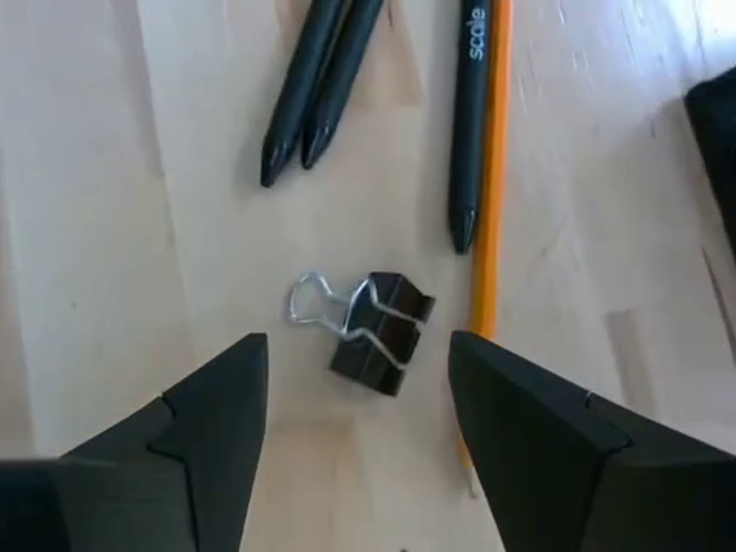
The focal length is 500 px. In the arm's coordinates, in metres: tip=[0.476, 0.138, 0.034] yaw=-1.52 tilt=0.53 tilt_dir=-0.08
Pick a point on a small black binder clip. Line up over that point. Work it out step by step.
Small black binder clip: pixel (374, 333)
Spot straight below the gripper: (351, 360)
Error right in the image ≈ 0.006 m
Error up in the image ≈ 0.008 m
Image right, in the arm's axes = (cos(yaw), sin(yaw)) = (cos(-1.52), sin(-1.52)) = (0.051, -0.999)
Image up, in the arm's axes = (-sin(yaw), cos(yaw)) = (0.999, 0.051)
Move = error right · image right + error up · image up = 0.006 · (0.051, -0.999) + 0.008 · (0.999, 0.051) = (0.008, -0.006) m
Goal = tip + move = (0.476, 0.138) + (0.008, -0.006) = (0.484, 0.132) m
Length of the move = √(0.008² + (-0.006)²) = 0.010 m
Lined up already (within 0.02 m)? 0.010 < 0.02, so yes
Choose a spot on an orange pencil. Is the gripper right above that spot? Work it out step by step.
Orange pencil: pixel (492, 184)
Spot straight below the gripper: (351, 360)
Error right in the image ≈ 0.047 m
Error up in the image ≈ 0.056 m
Image right, in the arm's axes = (cos(yaw), sin(yaw)) = (cos(-1.52), sin(-1.52)) = (0.051, -0.999)
Image up, in the arm's axes = (-sin(yaw), cos(yaw)) = (0.999, 0.051)
Move = error right · image right + error up · image up = 0.047 · (0.051, -0.999) + 0.056 · (0.999, 0.051) = (0.058, -0.044) m
Goal = tip + move = (0.476, 0.138) + (0.058, -0.044) = (0.534, 0.094) m
Length of the move = √(0.058² + (-0.044)²) = 0.073 m
Lined up (within 0.02 m)? 0.073 ≥ 0.02, so no
